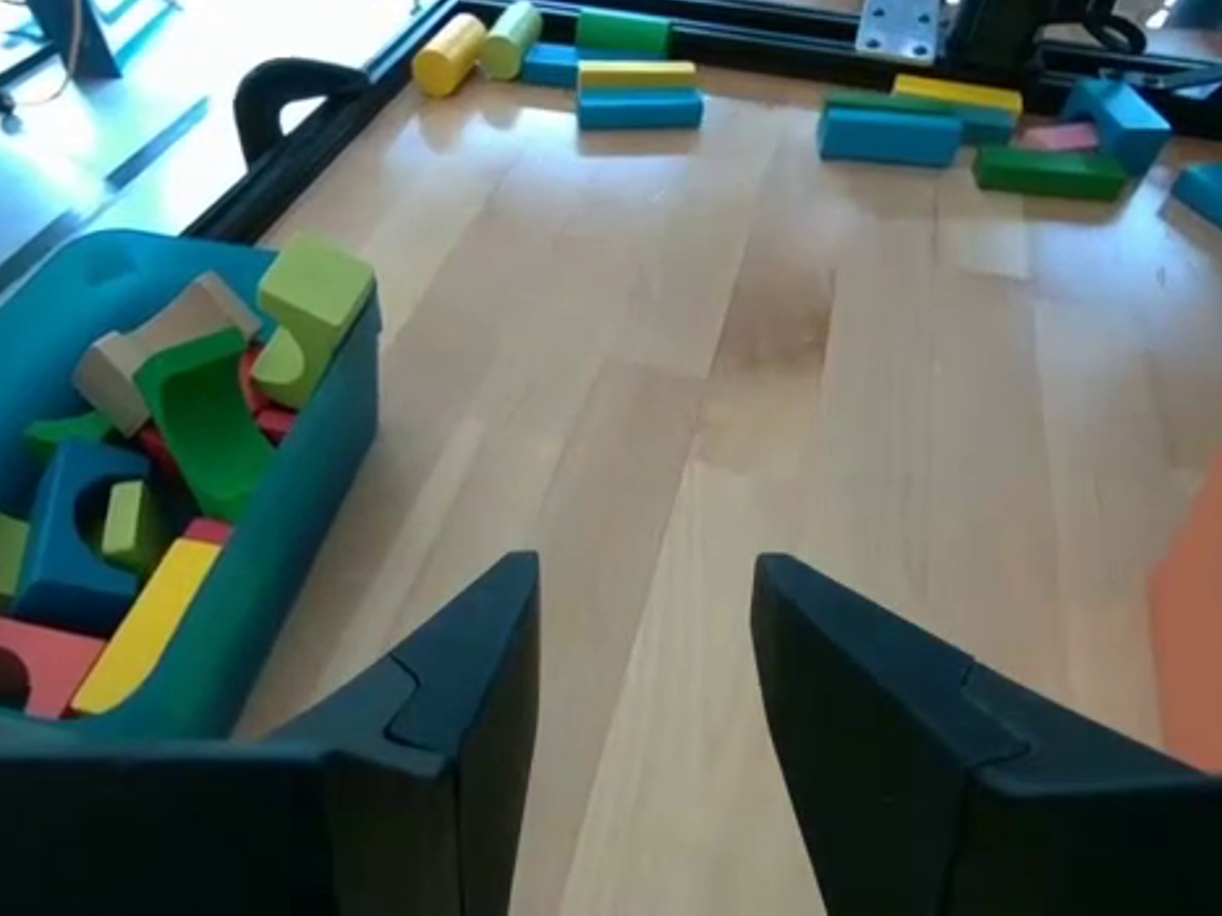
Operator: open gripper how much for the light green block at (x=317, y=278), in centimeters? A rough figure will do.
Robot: 3
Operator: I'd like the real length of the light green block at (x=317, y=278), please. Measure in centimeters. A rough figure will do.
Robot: 5
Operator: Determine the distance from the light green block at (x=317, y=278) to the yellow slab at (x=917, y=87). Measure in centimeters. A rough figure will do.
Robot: 43
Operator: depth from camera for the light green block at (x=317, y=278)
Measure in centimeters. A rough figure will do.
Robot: 28
